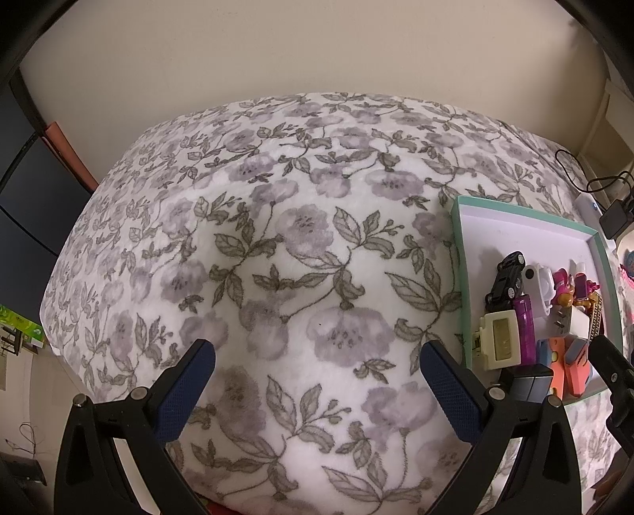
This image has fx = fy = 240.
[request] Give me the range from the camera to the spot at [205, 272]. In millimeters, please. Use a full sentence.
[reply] The spot at [205, 272] has a depth from the camera of 271 millimeters.
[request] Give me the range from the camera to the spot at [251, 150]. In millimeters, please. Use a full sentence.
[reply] The spot at [251, 150] has a depth from the camera of 367 millimeters.
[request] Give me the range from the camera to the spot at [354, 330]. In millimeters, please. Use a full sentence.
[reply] The spot at [354, 330] has a depth from the camera of 219 millimeters.
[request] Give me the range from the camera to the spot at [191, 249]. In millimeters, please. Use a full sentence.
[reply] The spot at [191, 249] has a depth from the camera of 290 millimeters.
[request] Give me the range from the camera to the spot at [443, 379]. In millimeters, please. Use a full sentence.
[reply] The spot at [443, 379] has a depth from the camera of 81 millimeters.
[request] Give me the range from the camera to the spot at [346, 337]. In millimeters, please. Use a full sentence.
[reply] The spot at [346, 337] has a depth from the camera of 217 millimeters.
